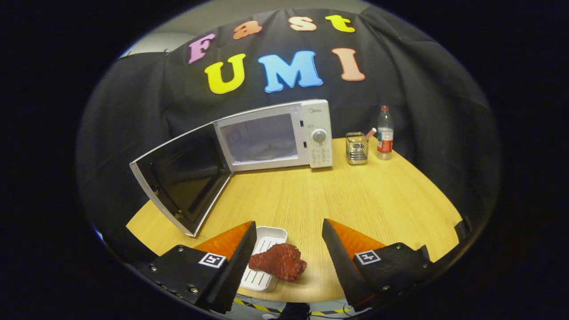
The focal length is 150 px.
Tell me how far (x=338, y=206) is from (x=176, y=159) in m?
0.397

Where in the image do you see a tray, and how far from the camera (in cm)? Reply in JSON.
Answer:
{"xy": [264, 246], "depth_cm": 23.6}

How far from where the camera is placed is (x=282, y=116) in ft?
1.306

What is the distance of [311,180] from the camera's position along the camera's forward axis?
0.416m

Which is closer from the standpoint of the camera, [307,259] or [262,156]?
[307,259]

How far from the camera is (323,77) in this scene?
2.193ft

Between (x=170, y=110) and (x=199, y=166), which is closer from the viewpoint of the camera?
(x=199, y=166)

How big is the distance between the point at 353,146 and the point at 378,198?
21.6 cm

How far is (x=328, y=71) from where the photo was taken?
2.109 ft

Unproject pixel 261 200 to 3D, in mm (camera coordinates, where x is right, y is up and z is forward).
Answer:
(-73, -107, 374)

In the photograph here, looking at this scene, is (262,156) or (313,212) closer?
(313,212)

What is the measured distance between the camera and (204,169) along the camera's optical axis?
386 millimetres

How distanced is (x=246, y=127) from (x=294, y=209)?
319mm

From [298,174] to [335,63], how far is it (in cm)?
76.4

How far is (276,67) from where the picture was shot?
2.187 feet

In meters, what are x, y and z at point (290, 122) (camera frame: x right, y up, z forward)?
(0.004, 0.145, 0.413)

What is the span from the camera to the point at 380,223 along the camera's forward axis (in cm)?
22.4

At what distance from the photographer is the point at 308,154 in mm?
455
